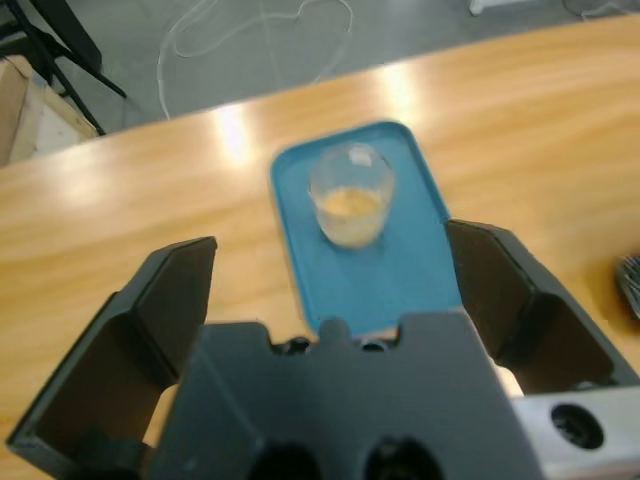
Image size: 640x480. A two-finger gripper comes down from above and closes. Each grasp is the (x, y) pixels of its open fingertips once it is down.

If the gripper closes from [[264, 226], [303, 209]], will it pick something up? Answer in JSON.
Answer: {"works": false, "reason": "blocked"}

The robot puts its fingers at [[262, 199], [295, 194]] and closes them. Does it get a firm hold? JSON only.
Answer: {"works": true}

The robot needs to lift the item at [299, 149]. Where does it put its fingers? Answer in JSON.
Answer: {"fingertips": [[405, 162], [427, 152]]}

